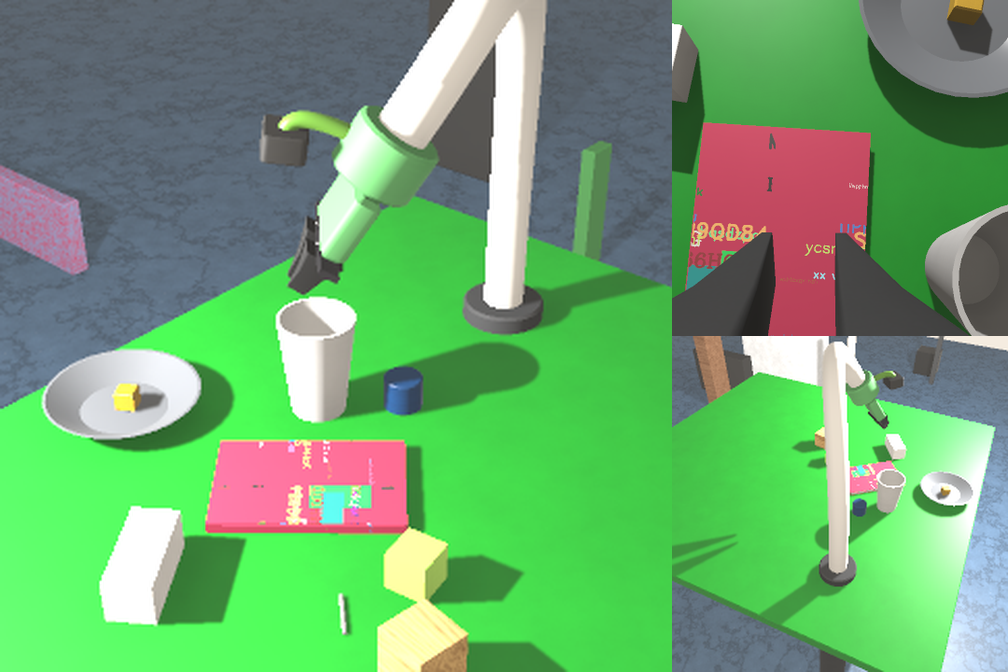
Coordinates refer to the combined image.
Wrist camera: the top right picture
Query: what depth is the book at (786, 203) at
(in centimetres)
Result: Roughly 30.6 cm.
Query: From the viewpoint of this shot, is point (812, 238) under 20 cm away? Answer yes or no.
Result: no
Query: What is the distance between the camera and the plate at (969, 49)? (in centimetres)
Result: About 33.6 cm.
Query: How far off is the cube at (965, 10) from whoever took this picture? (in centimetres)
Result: It's roughly 32.1 cm from the lens.
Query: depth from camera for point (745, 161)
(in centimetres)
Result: About 31.0 cm from the camera.
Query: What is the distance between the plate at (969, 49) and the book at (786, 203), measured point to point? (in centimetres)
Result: About 18.0 cm apart.
